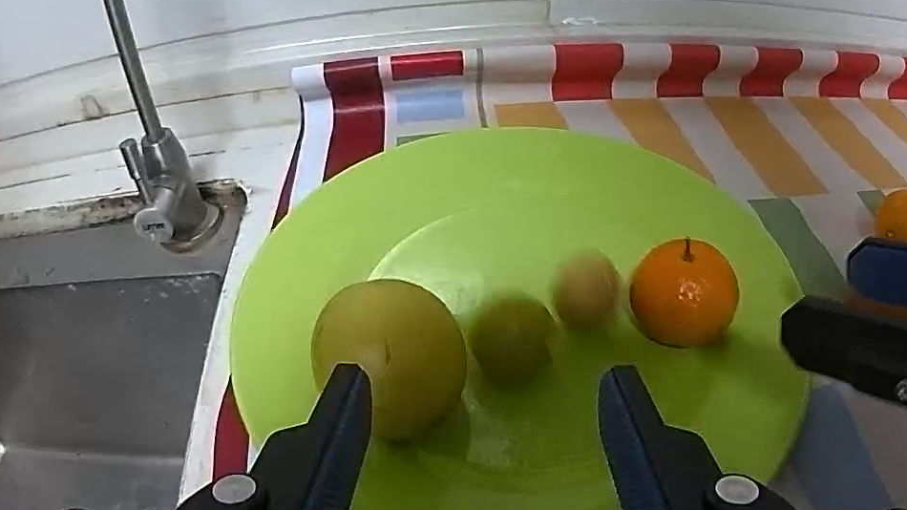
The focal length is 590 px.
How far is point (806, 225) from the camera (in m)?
0.27
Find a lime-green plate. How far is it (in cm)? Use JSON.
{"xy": [504, 492], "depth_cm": 16.6}
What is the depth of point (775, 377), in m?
0.18
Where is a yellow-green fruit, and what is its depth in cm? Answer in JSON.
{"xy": [388, 329], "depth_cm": 16.5}
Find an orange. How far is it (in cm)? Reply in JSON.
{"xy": [685, 294], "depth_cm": 19.4}
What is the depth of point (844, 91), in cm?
37.4
